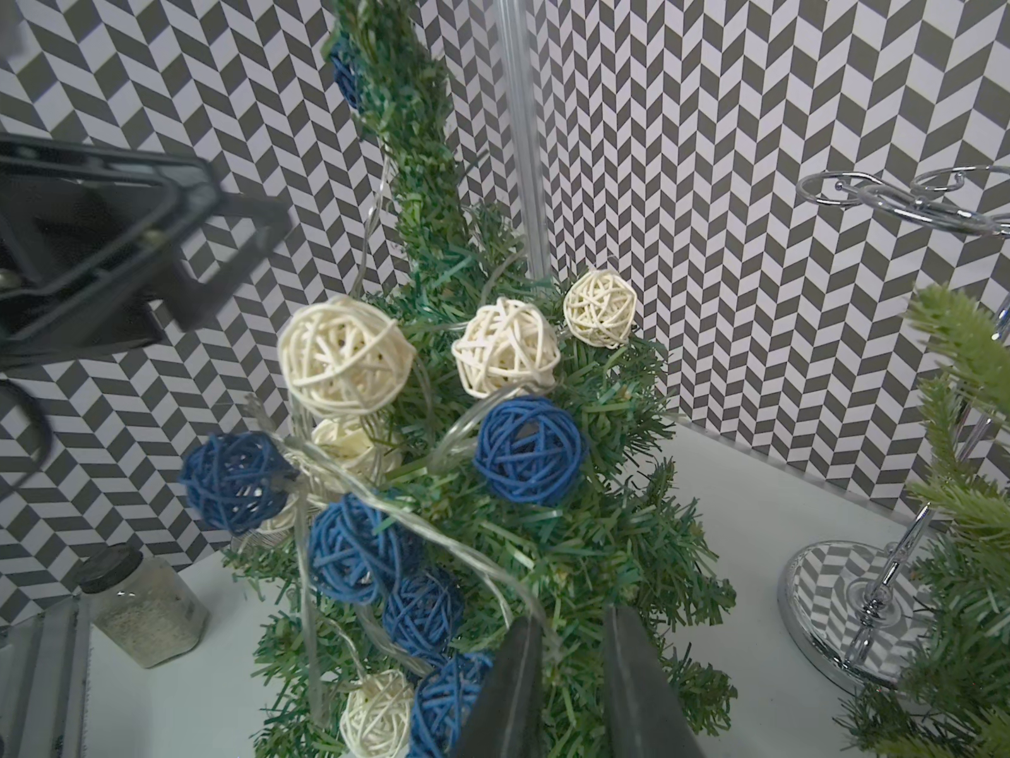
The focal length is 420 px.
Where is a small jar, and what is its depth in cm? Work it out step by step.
Pixel: (142, 604)
Edges: (98, 553), (182, 654)
Size in the image = √((182 - 98)² + (654 - 553)²) = 131 px
Actual size ≈ 12.1 cm
Distance from the camera = focal length · actual size / size in the image = 420 · 12.1 / 131 = 38.8 cm
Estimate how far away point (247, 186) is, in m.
0.518
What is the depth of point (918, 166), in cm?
36.5
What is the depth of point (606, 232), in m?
0.669
